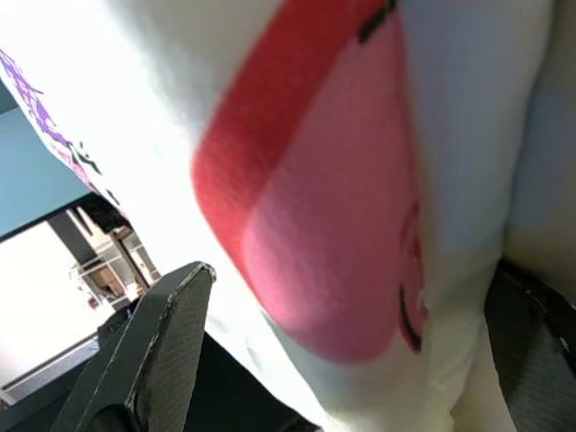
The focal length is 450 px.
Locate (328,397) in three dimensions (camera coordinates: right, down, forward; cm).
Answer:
(0.8, 3.5, 8.5)

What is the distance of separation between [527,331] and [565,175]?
0.100ft

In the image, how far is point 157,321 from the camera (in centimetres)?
7.8

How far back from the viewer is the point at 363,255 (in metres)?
0.062

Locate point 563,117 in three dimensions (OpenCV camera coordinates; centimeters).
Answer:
(4.3, -1.6, 6.8)

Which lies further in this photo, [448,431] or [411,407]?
[448,431]

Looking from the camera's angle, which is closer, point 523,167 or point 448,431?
point 523,167

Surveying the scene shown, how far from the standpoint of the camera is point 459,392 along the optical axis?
11.6 centimetres

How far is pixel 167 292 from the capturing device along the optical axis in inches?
3.35

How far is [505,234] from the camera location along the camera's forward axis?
8.8cm

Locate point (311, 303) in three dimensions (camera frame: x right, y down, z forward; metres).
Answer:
(0.004, 0.013, 0.066)

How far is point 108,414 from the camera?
0.213 ft

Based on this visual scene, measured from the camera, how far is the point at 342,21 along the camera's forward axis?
0.050 m

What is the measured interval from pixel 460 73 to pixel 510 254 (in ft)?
0.152

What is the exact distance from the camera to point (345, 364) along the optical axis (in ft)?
0.246

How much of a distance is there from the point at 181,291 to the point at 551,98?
0.072 metres

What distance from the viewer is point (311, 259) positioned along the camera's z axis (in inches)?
2.39

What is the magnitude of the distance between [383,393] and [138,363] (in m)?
0.046

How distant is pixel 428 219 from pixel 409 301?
1.5 cm

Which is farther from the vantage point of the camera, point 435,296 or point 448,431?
point 448,431

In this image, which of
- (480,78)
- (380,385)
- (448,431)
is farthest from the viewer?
(448,431)

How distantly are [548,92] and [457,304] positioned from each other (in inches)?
1.80

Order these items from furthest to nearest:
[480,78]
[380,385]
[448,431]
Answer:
1. [448,431]
2. [380,385]
3. [480,78]
